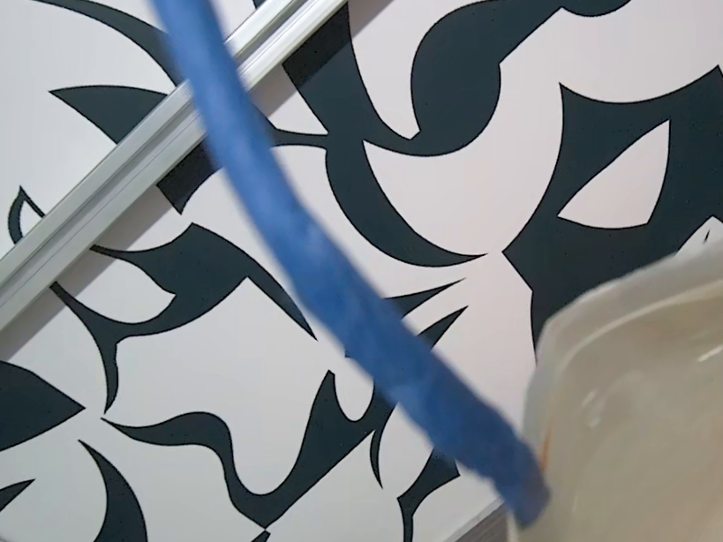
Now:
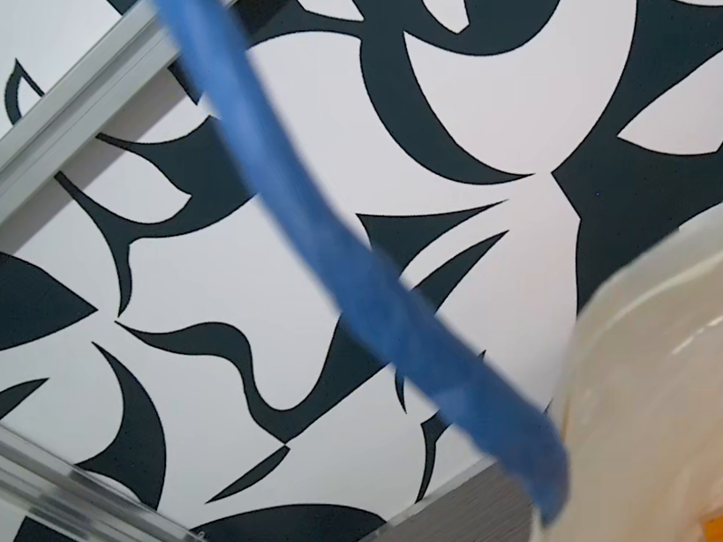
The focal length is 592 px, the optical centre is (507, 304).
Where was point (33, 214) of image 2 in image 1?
[28, 323]
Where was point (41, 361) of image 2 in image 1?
[28, 462]
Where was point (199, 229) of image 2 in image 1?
[183, 324]
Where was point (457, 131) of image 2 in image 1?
[415, 221]
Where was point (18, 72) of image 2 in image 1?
[22, 198]
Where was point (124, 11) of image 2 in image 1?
[120, 141]
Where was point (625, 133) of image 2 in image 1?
[564, 213]
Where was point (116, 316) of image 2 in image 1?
[103, 413]
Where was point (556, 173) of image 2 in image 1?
[506, 252]
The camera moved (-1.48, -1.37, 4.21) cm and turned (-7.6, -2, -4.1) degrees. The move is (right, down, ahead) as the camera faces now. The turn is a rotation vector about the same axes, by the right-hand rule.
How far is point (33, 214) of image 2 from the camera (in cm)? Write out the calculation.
In image 1: (28, 323)
Lens distortion: small
Corrected for the turn = (28, 323) rotated by (7.6, 2, 4.1) degrees = (60, 212)
Parallax in x = 60 - 33 = 27 px
Pixels from centre = 60 - 507 = -447 px
Depth = (focal length * move right - pixels from centre * move ahead) / parallax = (592 * (-1.48) - (-447) * 4.21) / 27 = (-876.16 - (-1881.87)) / 27 = 1005.71 / 27 = 37.2 cm
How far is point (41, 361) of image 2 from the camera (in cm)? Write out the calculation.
In image 1: (28, 462)
Lens distortion: small, but non-square pixels can throw off triangulation
Depth by eye: about 43.0 cm
